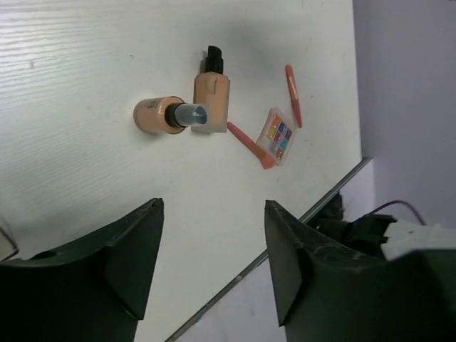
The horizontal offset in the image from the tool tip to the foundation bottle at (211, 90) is 0.9cm to the left.
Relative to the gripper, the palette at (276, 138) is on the right.
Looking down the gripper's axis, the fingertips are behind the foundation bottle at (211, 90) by 19.8cm.
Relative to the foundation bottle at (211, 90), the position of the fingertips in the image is lower.
